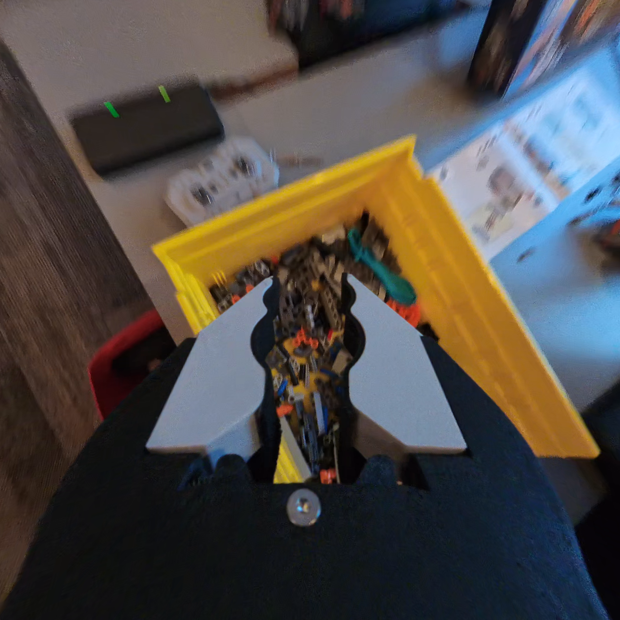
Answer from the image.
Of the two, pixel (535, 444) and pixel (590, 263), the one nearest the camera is pixel (535, 444).
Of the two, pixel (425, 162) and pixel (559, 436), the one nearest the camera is pixel (559, 436).
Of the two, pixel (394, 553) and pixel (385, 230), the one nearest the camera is pixel (394, 553).
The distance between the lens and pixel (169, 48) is 0.313 metres.
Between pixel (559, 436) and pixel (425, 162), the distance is 0.308 metres.
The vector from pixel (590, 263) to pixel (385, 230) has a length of 0.289 metres.
